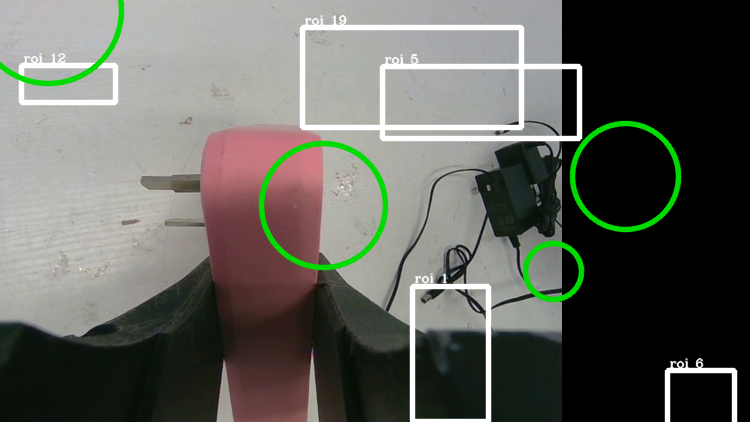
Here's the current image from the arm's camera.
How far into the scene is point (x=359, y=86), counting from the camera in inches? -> approximately 14.9 inches
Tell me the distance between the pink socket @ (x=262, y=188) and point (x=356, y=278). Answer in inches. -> approximately 10.9 inches
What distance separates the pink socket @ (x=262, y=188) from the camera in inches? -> approximately 3.6 inches
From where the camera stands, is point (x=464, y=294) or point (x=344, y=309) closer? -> point (x=344, y=309)
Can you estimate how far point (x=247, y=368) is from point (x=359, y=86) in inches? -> approximately 12.7 inches
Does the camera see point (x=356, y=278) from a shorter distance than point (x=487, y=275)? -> yes
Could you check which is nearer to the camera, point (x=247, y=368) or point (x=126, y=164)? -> point (x=247, y=368)
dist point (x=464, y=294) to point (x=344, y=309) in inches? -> approximately 13.3 inches
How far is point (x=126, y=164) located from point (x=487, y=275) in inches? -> approximately 15.0 inches
